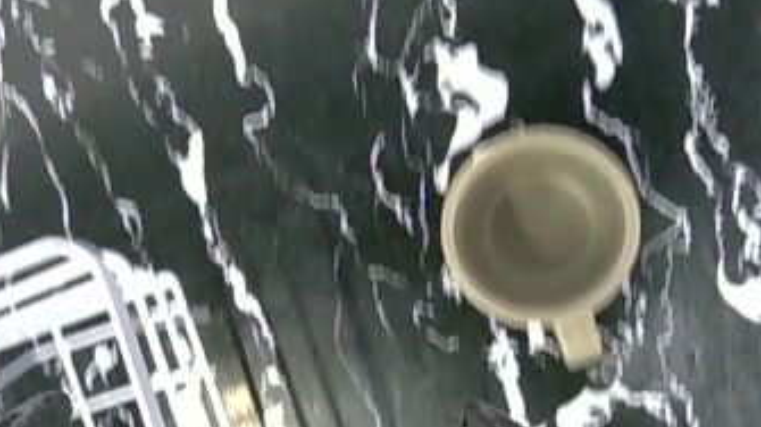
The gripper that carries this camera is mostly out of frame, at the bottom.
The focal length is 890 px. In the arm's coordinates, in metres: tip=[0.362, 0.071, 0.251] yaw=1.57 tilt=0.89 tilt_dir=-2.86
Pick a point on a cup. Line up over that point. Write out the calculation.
Cup: at (539, 214)
Where the gripper would land: (447, 337)
Gap right in the image ≈ 0.037 m
Gap up in the image ≈ 0.049 m
Image right, in the arm's axes = (cos(yaw), sin(yaw)) = (cos(1.57), sin(1.57)) = (0.001, 1.000)
Image up, in the arm's axes = (-sin(yaw), cos(yaw)) = (-1.000, 0.001)
Move = gap right × image right + gap up × image up = 0.037 × (0.001, 1.000) + 0.049 × (-1.000, 0.001) = (-0.049, 0.037) m
Target = tip + move = (0.362, 0.071) + (-0.049, 0.037) = (0.313, 0.108) m
Distance to move = √((-0.049)² + 0.037²) = 0.061 m
Already lined up (within 0.02 m)? 0.061 ≥ 0.02, so no
